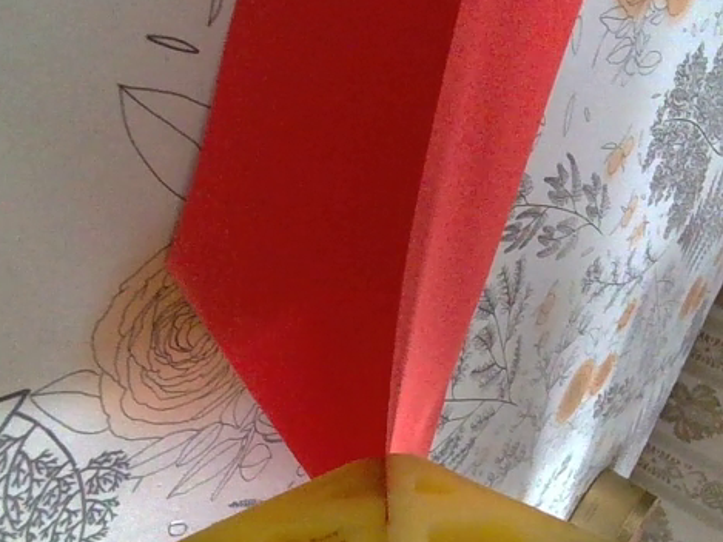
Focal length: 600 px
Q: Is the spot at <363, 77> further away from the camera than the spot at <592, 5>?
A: No
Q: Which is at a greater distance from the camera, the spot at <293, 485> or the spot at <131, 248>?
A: spot at <293, 485>
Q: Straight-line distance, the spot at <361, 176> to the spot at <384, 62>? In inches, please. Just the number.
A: 0.7
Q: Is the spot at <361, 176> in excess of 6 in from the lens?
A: No
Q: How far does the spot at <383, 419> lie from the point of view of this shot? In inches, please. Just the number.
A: 3.7
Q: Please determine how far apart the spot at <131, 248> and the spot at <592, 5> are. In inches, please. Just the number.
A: 5.6
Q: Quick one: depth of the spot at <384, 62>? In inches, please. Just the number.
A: 3.4
